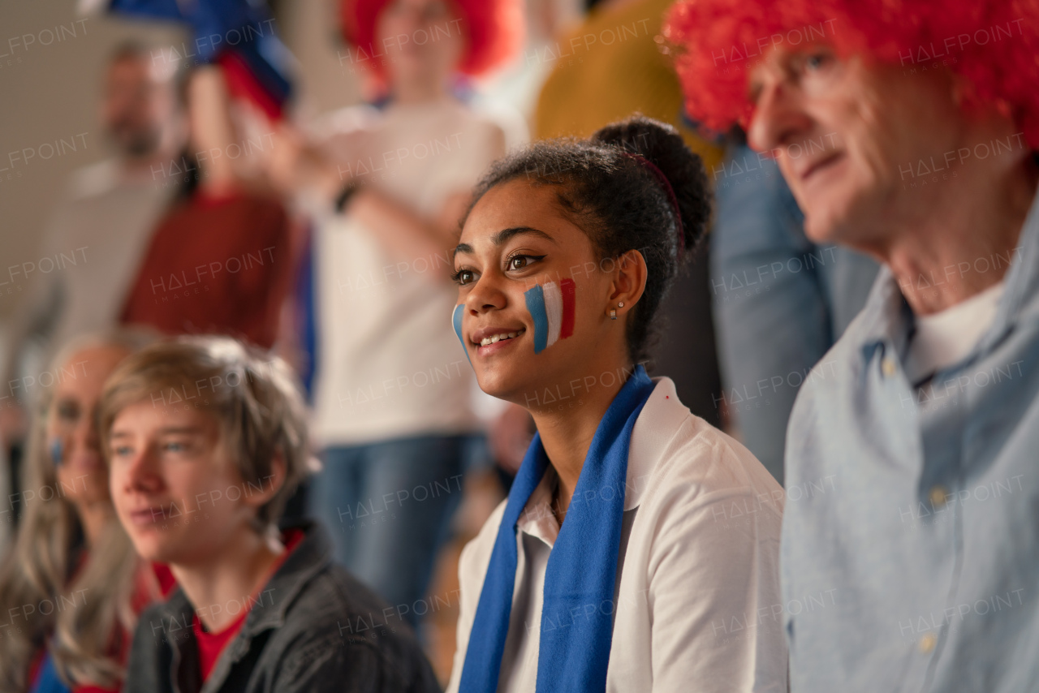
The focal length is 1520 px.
**Question:** How far would I have to move to get from the red t-shirt near x=216, y=269 to the blue jeans in background near x=392, y=512 in a straight line, in cm? Return JSON.
**Answer:** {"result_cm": 73}

**Question:** What distance separates the blue jeans in background near x=392, y=512 from the camera, in cm? Return JSON.
**Answer:** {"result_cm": 256}

**Question:** From the camera, how far is the surface at x=575, y=246, in cm? Return JSON.
**Answer:** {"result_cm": 177}

**Question:** Length of the straight line joining the surface at x=531, y=587 and the surface at x=838, y=104, in cm? Return JSON.
**Answer:** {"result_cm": 67}

**Question:** Estimate how far from the lens the red t-shirt near x=216, y=269 is. Report lengths in cm. Return JSON.
**Answer:** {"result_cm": 299}

**Question:** How far would I have to move to get from the surface at x=575, y=246 to the surface at x=982, y=181 in a straight line, in cm? Return JSON.
**Answer:** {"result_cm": 46}

**Question:** Find the depth of the surface at x=838, y=104. Report lengths in cm. Return JSON.
**Answer:** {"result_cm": 161}

